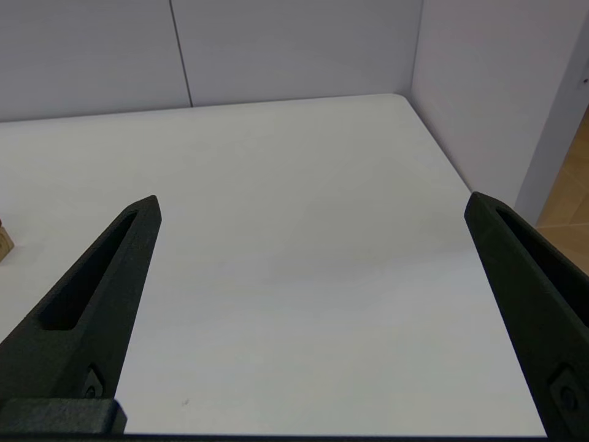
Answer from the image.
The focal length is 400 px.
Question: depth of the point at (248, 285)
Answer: Roughly 35.7 centimeters

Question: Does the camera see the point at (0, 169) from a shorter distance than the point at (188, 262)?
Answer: No

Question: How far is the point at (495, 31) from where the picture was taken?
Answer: Roughly 40.2 centimeters

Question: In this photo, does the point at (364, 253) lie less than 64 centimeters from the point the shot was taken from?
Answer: Yes

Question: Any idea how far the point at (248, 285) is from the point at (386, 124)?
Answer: Roughly 36.7 centimeters

